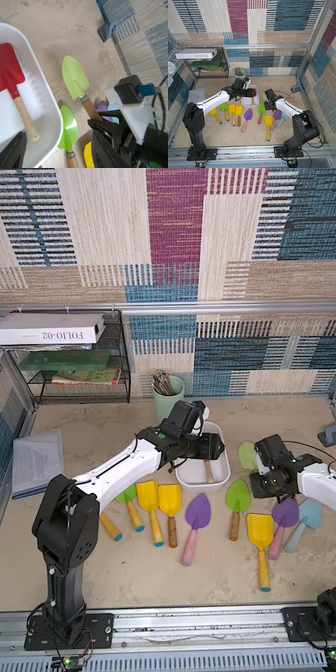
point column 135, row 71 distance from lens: 59.0 cm
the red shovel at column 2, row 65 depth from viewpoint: 18.0 cm
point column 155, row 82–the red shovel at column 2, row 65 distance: 61.6 cm
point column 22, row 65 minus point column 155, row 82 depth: -34.1 cm
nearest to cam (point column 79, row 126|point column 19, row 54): point column 19, row 54
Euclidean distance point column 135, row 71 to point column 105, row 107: 31.8 cm
